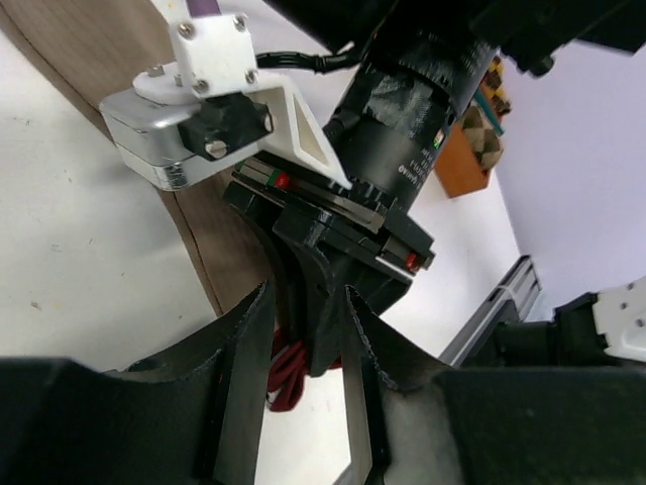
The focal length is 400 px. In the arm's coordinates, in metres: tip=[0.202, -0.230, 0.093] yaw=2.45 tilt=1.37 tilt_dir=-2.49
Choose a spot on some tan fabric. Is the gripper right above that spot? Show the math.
Tan fabric: at (91, 45)
Where the gripper would land: (189, 319)
Error right in the picture ≈ -0.077 m
Error up in the picture ≈ 0.119 m
Picture right, in the arm's axes = (cos(yaw), sin(yaw)) = (cos(2.45), sin(2.45)) = (-0.770, 0.638)
Picture up, in the arm's axes = (-sin(yaw), cos(yaw)) = (-0.638, -0.770)
Move = error right * picture right + error up * picture up = -0.077 * (-0.770, 0.638) + 0.119 * (-0.638, -0.770) = (-0.017, -0.141) m
New position = tip + move = (0.202, -0.230) + (-0.017, -0.141) = (0.185, -0.371) m
Distance to move = sqrt((-0.017)^2 + (-0.141)^2) = 0.142 m
Lined up (within 0.02 m)? 0.142 >= 0.02, so no
